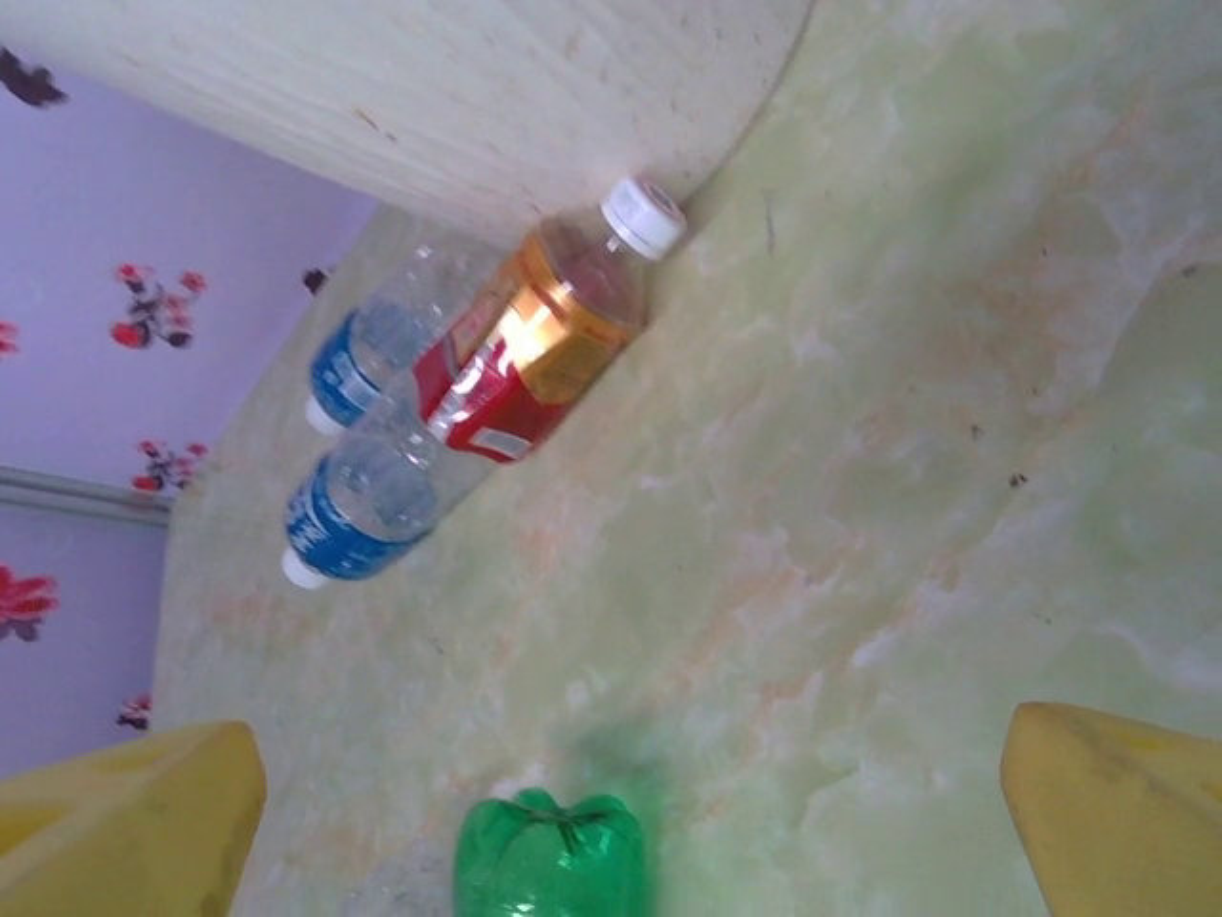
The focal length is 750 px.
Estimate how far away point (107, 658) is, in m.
0.767
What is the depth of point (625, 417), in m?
0.308
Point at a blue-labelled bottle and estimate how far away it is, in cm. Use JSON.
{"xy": [405, 316], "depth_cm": 36.2}
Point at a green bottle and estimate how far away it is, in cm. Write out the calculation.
Position in the image: (537, 858)
Edge pixels: (457, 853), (642, 853)
Size in pixels = 642 - 457 = 185 px
True size: about 5.9 cm
Distance from the camera = focal length * true size / size in pixels = 750 * 5.9 / 185 = 23.9 cm
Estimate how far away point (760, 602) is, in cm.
24.0
